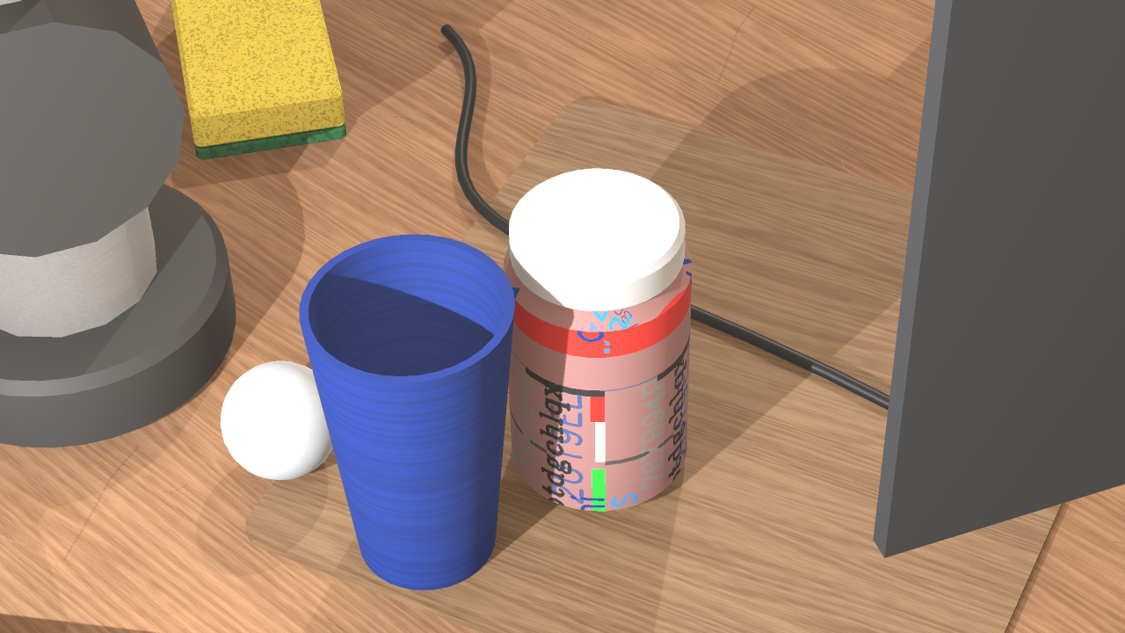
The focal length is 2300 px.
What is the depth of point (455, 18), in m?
1.041
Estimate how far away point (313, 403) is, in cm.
81.3
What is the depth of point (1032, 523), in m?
0.815
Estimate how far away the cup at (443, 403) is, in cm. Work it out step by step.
Real span ≈ 6.1 cm
Edge pixels: (329, 434), (507, 387)
Apparent span = √((507 - 329)² + (434 - 387)²) = 184 px
Distance from the camera = focal length × real span / apparent span = 2300 × 6.1 / 184 = 76.2 cm
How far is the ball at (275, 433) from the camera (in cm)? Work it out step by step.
Real span ≈ 4.2 cm
Edge pixels: (257, 365), (287, 479)
Apparent span = √((287 - 257)² + (479 - 365)²) = 118 px
Distance from the camera = focal length × real span / apparent span = 2300 × 4.2 / 118 = 81.9 cm
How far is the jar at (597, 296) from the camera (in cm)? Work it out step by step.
Real span ≈ 12.3 cm
Edge pixels: (597, 169), (597, 510)
Apparent span = 510 - 169 = 341 px
Distance from the camera = focal length × real span / apparent span = 2300 × 12.3 / 341 = 83.0 cm
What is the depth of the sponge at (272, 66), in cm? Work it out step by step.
Real span ≈ 6.4 cm
Edge pixels: (183, 80), (333, 57)
Apparent span = √((333 - 183)² + (80 - 57)²) = 152 px
Distance from the camera = focal length × real span / apparent span = 2300 × 6.4 / 152 = 96.8 cm
